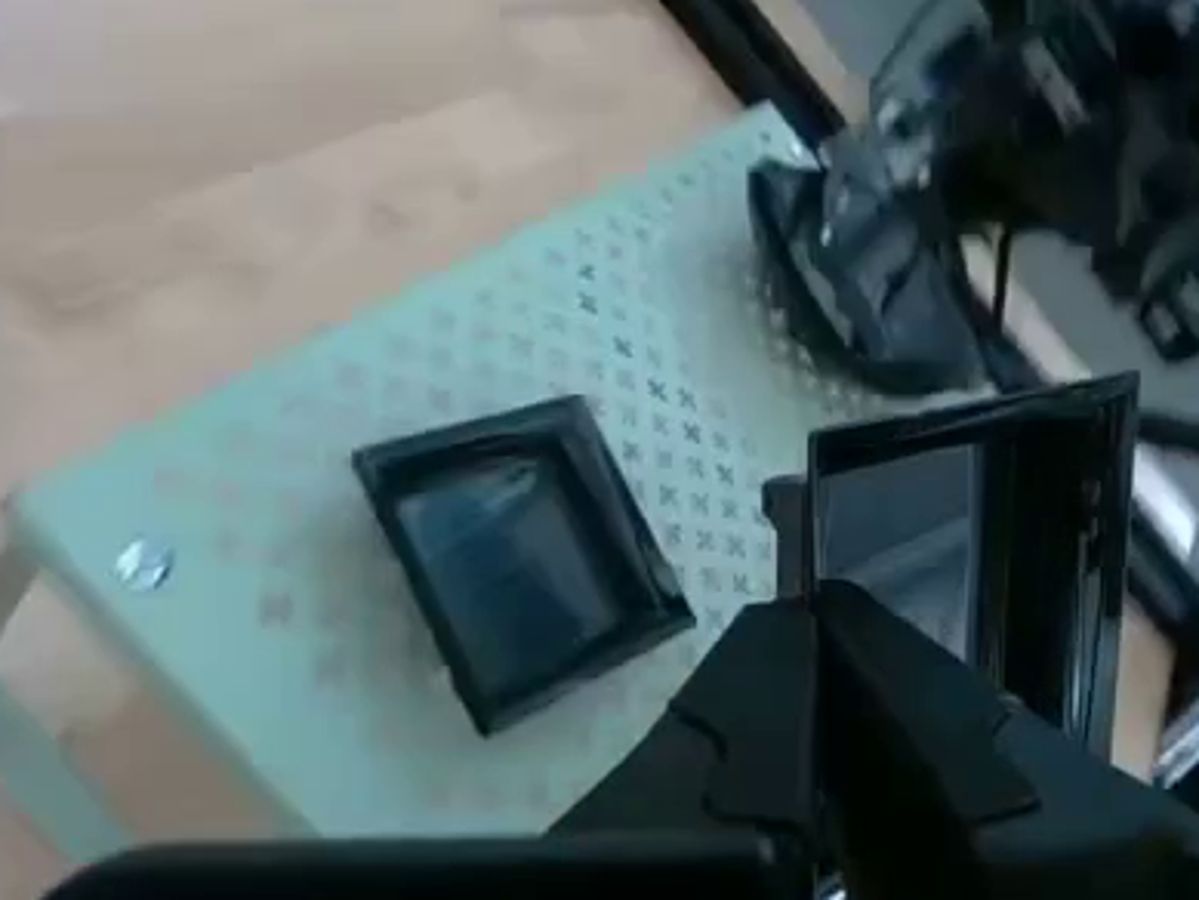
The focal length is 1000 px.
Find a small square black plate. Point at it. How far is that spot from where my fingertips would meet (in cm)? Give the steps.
Where the fingertips would meet: at (797, 616), depth: about 11.0 cm
Small square black plate: at (544, 580), depth: about 22.3 cm
Forward = object depth - fingertip depth = 22.3 - 11.0 = 11.3 cm
Right of the fingertips: about -4.6 cm
Down from the fingertips: about 1.2 cm
Straight-line distance = sqrt(forward^2 + right^2 + down^2) = sqrt(11.3^2 + (-4.6)^2 + 1.2^2) = 12.3 cm
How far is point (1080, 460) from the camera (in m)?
0.120
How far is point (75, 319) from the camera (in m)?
0.335
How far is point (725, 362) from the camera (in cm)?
31.9
